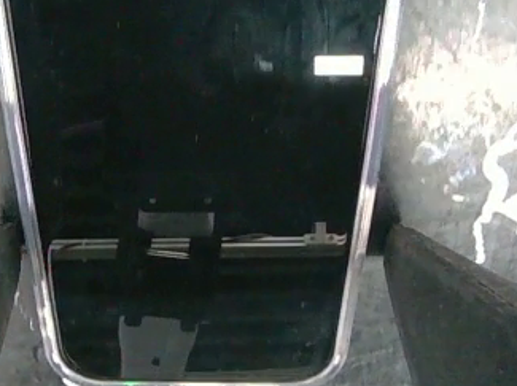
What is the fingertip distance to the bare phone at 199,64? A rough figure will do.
approx. 5cm
